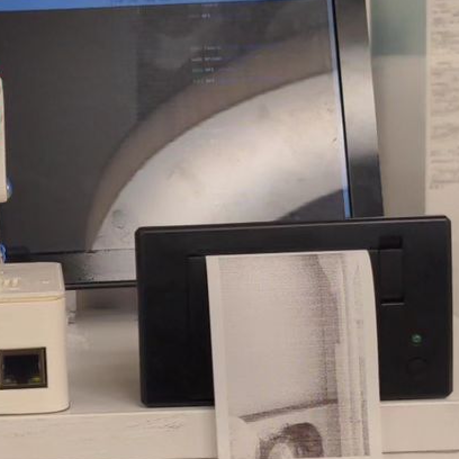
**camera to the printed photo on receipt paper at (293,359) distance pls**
The printed photo on receipt paper at (293,359) sits about 51.0 centimetres away.

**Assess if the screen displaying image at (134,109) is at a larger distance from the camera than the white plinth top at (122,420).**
yes

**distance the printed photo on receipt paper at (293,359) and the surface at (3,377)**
Around 9.0 centimetres, point to point.

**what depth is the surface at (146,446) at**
I'd say 51.7 centimetres.

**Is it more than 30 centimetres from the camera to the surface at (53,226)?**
yes

